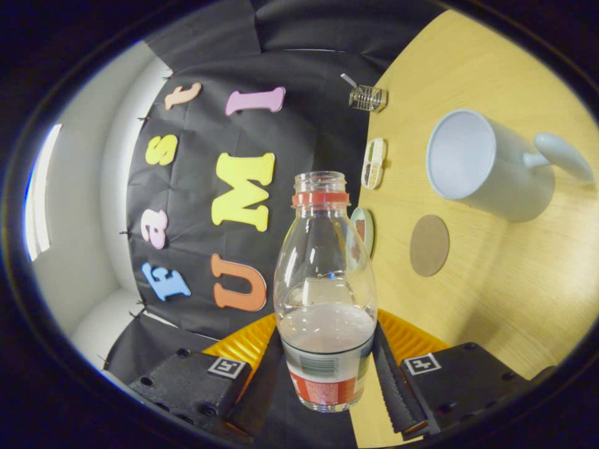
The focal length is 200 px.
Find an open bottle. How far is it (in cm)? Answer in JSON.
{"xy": [326, 293], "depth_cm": 9.7}
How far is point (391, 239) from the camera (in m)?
0.387
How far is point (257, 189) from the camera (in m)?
0.785
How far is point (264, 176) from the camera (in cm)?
77.1
